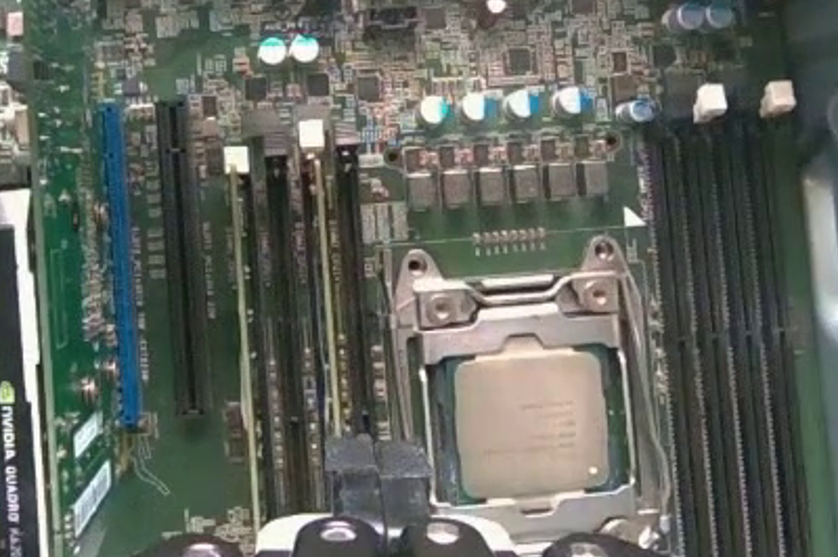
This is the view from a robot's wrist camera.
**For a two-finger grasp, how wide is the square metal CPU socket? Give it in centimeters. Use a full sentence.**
For the square metal CPU socket, the width is 4.3 centimetres.

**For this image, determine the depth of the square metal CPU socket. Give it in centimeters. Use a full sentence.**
From the lens, the square metal CPU socket is about 23.7 centimetres away.

